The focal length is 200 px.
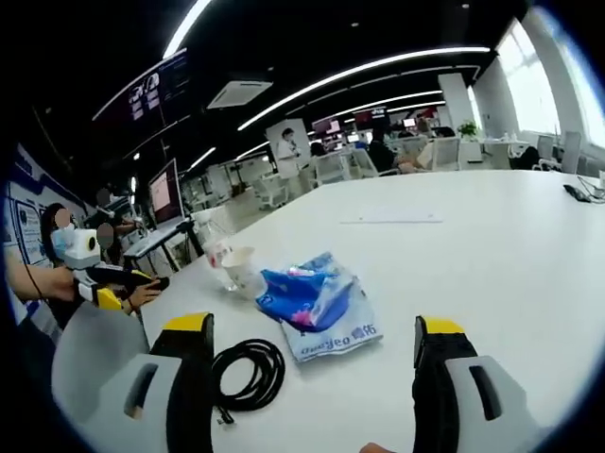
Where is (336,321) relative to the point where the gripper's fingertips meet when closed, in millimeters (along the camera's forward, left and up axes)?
(113, -21, -64)

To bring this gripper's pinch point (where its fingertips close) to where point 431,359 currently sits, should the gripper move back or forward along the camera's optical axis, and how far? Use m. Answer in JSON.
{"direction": "back", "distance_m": 0.071}

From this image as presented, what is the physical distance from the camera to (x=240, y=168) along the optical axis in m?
4.996

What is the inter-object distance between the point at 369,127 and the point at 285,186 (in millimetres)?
1882

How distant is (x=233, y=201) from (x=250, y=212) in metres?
0.548

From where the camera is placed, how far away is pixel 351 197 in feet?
2.675

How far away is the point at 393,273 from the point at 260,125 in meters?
5.698

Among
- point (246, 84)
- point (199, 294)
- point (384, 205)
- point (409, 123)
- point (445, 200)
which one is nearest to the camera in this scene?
point (199, 294)

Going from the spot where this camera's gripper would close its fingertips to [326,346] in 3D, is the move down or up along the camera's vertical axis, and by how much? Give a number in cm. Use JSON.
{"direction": "down", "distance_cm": 7.3}

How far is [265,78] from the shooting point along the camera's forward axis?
2.564m

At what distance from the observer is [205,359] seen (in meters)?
0.063

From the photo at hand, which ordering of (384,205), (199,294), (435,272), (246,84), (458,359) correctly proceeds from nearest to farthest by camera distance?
1. (458,359)
2. (435,272)
3. (199,294)
4. (384,205)
5. (246,84)

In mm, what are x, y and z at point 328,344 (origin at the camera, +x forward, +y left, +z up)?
(197, -19, -129)

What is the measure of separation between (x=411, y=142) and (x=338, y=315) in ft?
10.360

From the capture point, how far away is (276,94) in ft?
12.793

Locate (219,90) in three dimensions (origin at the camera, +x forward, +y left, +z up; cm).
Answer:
(232.3, 144.4, 221.5)

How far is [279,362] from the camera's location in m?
0.200

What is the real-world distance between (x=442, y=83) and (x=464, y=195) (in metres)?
5.614

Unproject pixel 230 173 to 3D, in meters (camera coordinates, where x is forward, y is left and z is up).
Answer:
(4.985, 2.218, 1.563)

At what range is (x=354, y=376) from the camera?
0.541ft

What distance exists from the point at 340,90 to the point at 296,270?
5.583 metres

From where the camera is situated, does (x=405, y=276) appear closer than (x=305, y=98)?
Yes

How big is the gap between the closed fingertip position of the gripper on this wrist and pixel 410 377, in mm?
127

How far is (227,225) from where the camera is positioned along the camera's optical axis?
2.126 m

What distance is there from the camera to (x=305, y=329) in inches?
9.41

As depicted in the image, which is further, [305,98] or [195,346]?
[305,98]

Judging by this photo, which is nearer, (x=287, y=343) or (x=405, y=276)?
(x=287, y=343)
